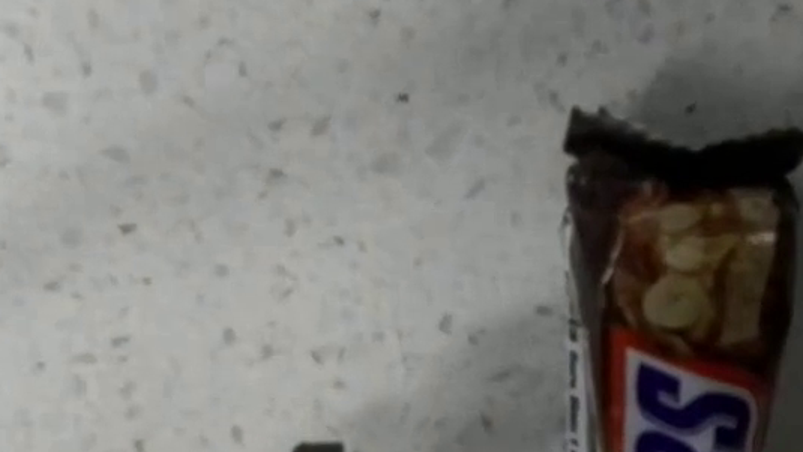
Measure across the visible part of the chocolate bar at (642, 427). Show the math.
Real span ≈ 2.9 cm
Edge pixels: (568, 421), (763, 439)
Span in pixels = √((763 − 568)² + (439 − 421)²) = 196 px
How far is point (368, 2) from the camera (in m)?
0.159
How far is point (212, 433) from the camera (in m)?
0.183
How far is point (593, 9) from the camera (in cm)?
16.0
